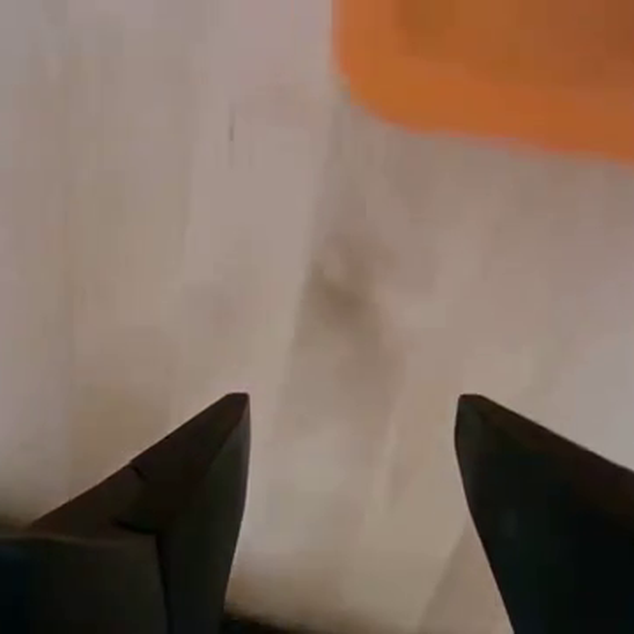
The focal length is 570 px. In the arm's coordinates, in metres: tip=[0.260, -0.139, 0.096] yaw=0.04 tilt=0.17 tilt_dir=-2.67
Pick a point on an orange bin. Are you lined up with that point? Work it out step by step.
Orange bin: at (553, 73)
Spot straight below the gripper: (373, 255)
Offset right in the image ~ 0.052 m
Offset up in the image ~ 0.061 m
Image right, in the arm's axes = (cos(yaw), sin(yaw)) = (cos(0.04), sin(0.04)) = (0.999, 0.040)
Image up, in the arm's axes = (-sin(yaw), cos(yaw)) = (-0.040, 0.999)
Move = offset right * image right + offset up * image up = 0.052 * (0.999, 0.040) + 0.061 * (-0.040, 0.999) = (0.050, 0.063) m
Goal = tip + move = (0.260, -0.139) + (0.050, 0.063) = (0.310, -0.076) m
Distance to move = sqrt(0.050**2 + 0.063**2) = 0.080 m
Lined up (within 0.02 m)? 0.080 >= 0.02, so no
